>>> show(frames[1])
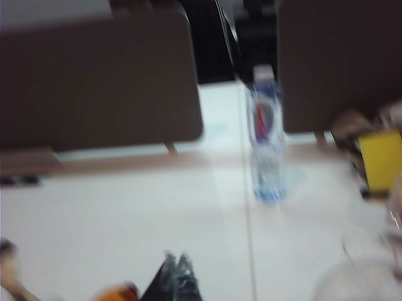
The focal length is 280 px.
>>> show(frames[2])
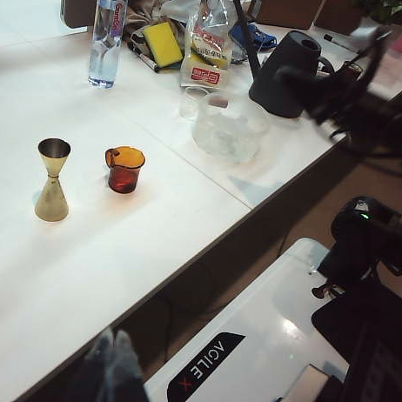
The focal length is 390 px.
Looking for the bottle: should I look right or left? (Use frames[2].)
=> left
